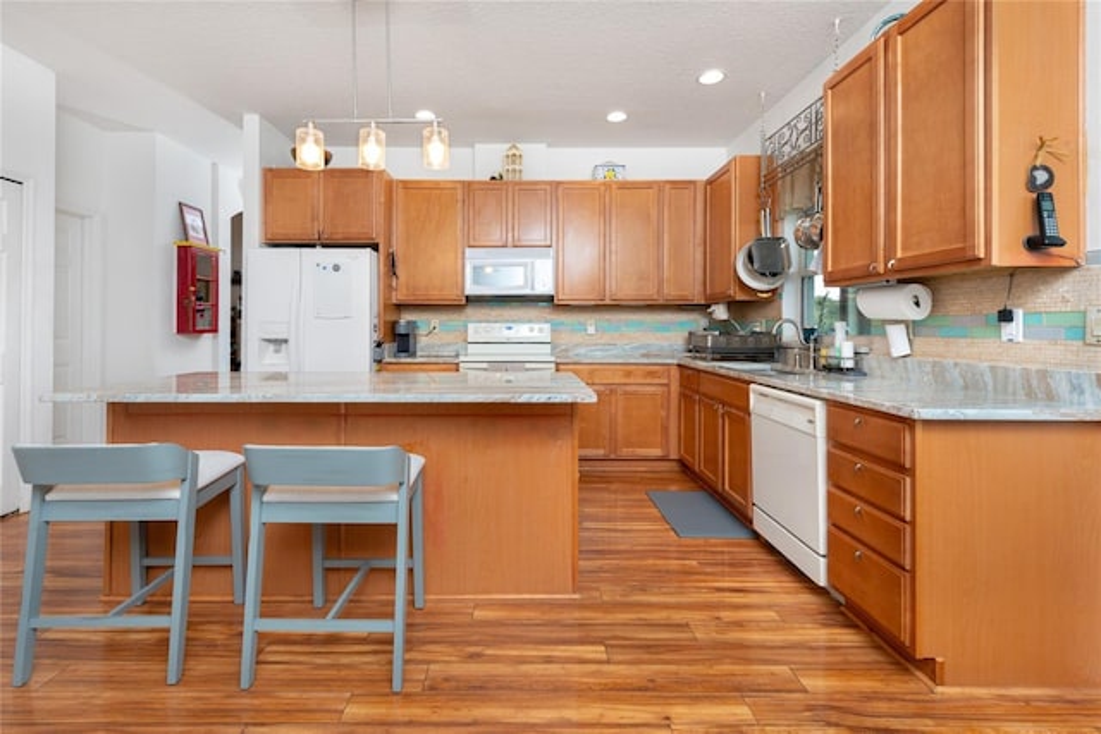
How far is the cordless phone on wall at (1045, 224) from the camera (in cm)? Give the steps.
Edges: (1045, 191), (1045, 250)
Physical size ≈ 18.0 cm
Apparent size = 250 − 191 = 59 px
Focal length ≈ 610 px
Depth = focal length × physical size / apparent size = 610 × 18.0 / 59 = 186.1 cm
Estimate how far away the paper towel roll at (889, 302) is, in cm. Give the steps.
Edges: (855, 302), (932, 302)
Physical size ≈ 32.8 cm
Apparent size = 932 − 855 = 77 px
Depth = focal length × physical size / apparent size = 610 × 32.8 / 77 = 259.8 cm
